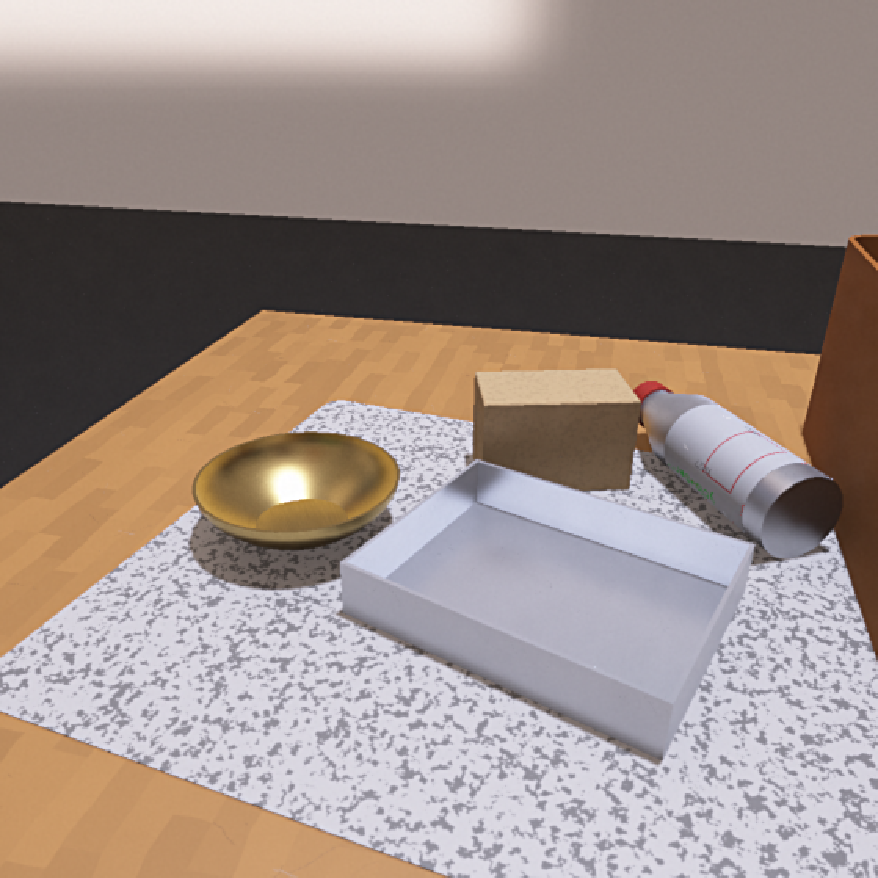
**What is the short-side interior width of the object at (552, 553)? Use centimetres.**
Around 11.5cm.

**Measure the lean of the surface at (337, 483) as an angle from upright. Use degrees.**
Around 54°.

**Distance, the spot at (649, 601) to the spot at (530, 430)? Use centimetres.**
Around 12.0cm.

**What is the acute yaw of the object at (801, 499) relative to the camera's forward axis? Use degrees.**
Around 17°.

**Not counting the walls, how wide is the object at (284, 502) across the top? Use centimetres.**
Around 10.4cm.

